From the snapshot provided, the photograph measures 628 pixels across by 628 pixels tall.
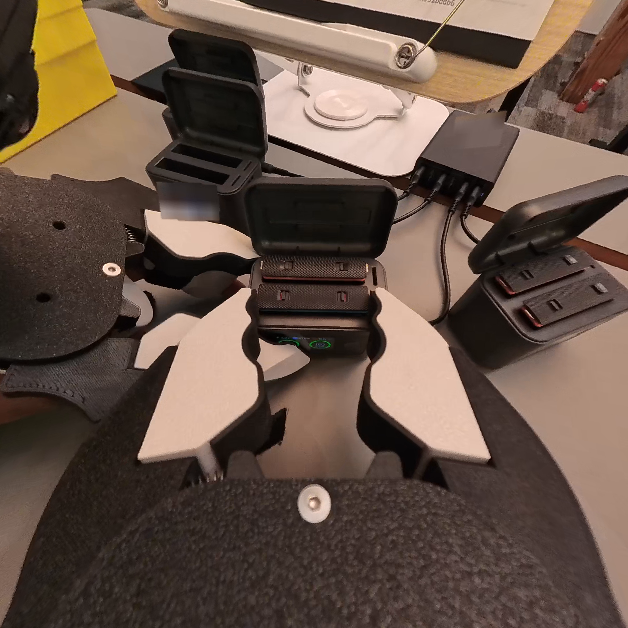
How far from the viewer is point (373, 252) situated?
0.525 feet

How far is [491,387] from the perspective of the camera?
7.7 centimetres

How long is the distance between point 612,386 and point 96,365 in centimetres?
27.9

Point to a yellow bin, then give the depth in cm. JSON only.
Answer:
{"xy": [72, 60], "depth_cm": 28.4}

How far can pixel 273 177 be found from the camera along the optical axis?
0.430 feet

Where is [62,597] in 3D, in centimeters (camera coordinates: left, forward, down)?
(3.8, 4.3, 4.3)

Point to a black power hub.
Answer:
(467, 149)

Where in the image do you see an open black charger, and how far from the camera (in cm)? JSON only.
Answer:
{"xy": [345, 330], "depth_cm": 14.0}

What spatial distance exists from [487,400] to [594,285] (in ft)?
0.421

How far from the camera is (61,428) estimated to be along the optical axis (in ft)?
0.529

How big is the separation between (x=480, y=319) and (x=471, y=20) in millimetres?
165

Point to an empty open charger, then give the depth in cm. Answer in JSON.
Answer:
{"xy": [202, 171], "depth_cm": 20.0}

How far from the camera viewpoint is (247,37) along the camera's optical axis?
0.204 metres

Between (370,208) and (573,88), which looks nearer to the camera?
(370,208)

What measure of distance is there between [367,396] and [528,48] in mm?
209

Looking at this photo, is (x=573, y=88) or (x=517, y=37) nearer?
(x=517, y=37)

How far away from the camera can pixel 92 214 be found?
0.366 feet

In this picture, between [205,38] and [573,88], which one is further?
[573,88]

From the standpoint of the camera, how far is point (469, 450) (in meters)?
0.062

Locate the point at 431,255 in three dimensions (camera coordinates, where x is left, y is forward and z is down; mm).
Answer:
(-96, 226, -49)

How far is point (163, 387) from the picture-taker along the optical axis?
3.04 inches
